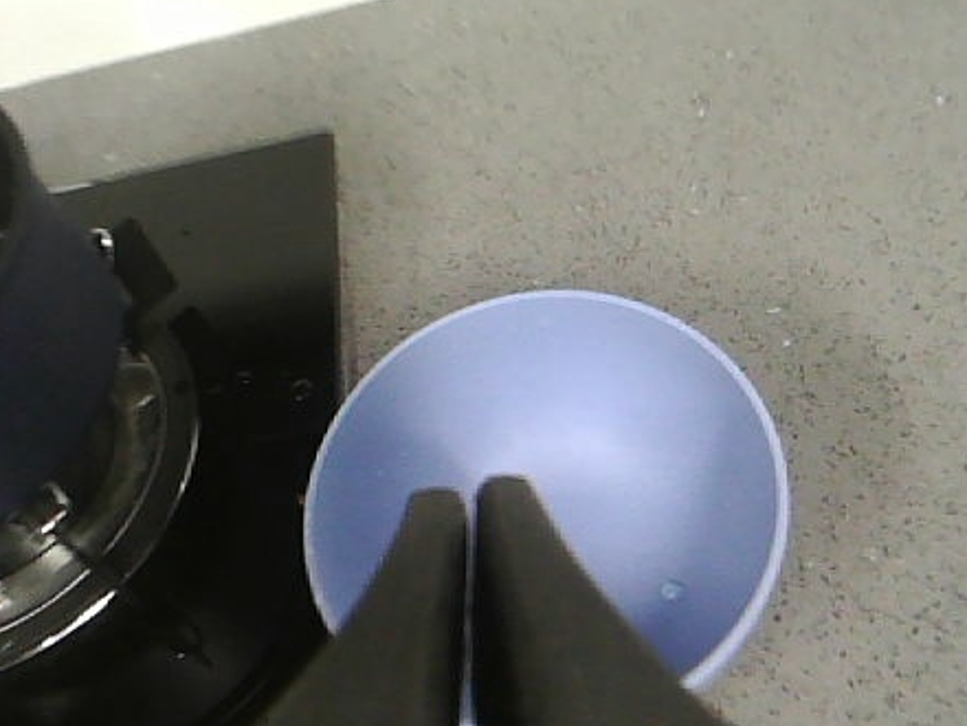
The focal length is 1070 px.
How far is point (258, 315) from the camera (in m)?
0.488
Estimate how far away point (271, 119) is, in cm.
57.7
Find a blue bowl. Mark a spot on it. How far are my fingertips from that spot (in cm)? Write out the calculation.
Where the fingertips would meet: pixel (480, 561), depth ~ 11.7 cm
Blue bowl: pixel (594, 397), depth ~ 39.0 cm
Ahead = object depth - fingertip depth = 39.0 - 11.7 = 27.3 cm
Right of the fingertips ~ 4.3 cm
Down from the fingertips ~ 1.4 cm
Straight-line distance = sqrt(ahead**2 + right**2 + down**2) = sqrt(27.3**2 + 4.3**2 + 1.4**2) = 27.7 cm
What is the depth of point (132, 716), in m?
0.384
